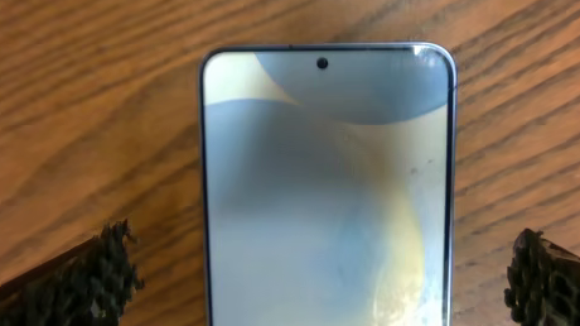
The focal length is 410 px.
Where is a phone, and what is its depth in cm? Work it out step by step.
Pixel: (328, 116)
Edges: (204, 190), (452, 190)
Size in pixels = 452 − 204 = 248 px
Physical size ≈ 7.3 cm
Distance = focal length × physical size ÷ size in pixels = 410 × 7.3 ÷ 248 = 12.1 cm
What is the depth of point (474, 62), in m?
0.122
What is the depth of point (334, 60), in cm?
11.6
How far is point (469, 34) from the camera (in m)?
0.122
